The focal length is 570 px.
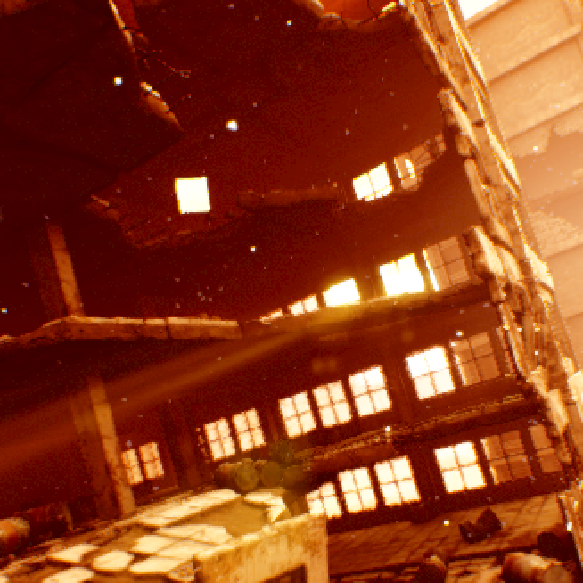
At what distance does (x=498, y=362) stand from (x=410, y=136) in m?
7.37

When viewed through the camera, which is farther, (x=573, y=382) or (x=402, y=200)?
(x=402, y=200)

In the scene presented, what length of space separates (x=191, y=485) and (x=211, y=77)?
400 inches

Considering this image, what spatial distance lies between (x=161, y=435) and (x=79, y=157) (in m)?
14.6

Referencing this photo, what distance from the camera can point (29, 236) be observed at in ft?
37.3

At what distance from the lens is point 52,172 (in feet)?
32.3

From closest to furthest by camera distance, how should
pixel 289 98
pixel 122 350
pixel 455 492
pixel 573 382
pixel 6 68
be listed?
pixel 6 68 → pixel 122 350 → pixel 573 382 → pixel 289 98 → pixel 455 492

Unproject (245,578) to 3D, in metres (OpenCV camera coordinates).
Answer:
(-0.42, 2.62, 4.85)

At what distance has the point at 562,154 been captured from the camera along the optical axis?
33.8 m

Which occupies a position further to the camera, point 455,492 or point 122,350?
point 455,492

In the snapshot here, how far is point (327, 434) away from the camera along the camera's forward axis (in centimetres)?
1637

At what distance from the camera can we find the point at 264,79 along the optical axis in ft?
46.7

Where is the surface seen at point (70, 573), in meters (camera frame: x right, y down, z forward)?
(-2.33, 2.99, 5.70)

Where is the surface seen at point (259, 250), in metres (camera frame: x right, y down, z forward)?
(-0.84, -0.98, 15.99)

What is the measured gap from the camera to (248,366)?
1501 cm

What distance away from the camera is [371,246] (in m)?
18.5

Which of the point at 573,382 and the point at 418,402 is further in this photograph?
the point at 418,402

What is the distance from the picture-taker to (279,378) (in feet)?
65.0

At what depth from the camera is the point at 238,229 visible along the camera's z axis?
47.4ft

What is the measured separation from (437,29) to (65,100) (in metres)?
7.90

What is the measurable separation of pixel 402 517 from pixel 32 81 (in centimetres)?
1517

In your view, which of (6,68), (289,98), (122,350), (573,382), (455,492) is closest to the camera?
(6,68)

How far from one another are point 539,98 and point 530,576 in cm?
2714
